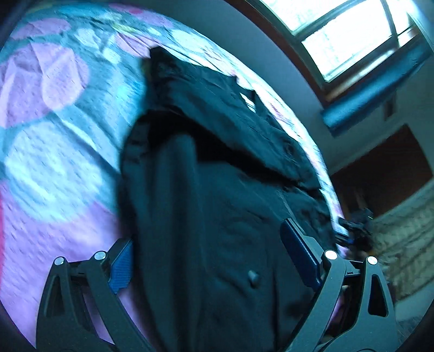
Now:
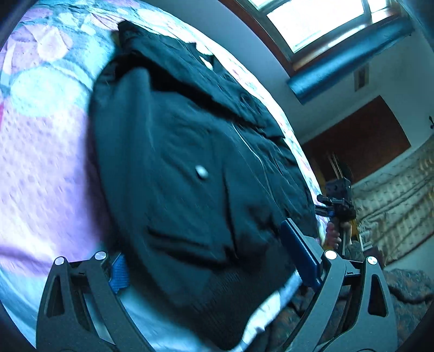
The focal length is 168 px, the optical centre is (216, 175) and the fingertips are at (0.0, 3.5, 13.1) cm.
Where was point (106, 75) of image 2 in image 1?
[137, 144]
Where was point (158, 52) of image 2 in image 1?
[203, 107]
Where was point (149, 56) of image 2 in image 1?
[193, 117]
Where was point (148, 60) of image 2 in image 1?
[192, 123]
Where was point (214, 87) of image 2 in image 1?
[262, 143]
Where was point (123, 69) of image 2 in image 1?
[160, 135]
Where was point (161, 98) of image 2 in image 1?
[208, 177]
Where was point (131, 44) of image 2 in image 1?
[169, 93]
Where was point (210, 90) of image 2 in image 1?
[260, 151]
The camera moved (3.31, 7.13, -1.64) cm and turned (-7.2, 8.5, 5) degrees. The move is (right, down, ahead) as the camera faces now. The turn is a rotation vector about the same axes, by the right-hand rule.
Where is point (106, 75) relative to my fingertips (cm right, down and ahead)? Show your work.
In image 1: (137, 144)
Lens distortion: too large to triangulate
Depth ≈ 12.1 cm
Right of the camera ≈ -11.3 cm
Down from the camera ≈ -10.4 cm
Offset = (right, down, depth) - fingertips = (-11.3, -10.4, 12.1) - (0.0, 3.5, 13.1) = (-11.3, -13.9, -1.0) cm
If I closed now, would that point be between the fingertips? no
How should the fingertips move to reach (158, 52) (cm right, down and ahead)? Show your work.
In image 1: (203, 107)
Lens distortion: too large to triangulate
Depth ≈ 16.2 cm
Right of the camera ≈ -7.4 cm
Down from the camera ≈ -15.8 cm
Offset = (right, down, depth) - fingertips = (-7.4, -15.8, 16.2) - (0.0, 3.5, 13.1) = (-7.4, -19.3, 3.1) cm
If I closed now, would that point be between the fingertips? no
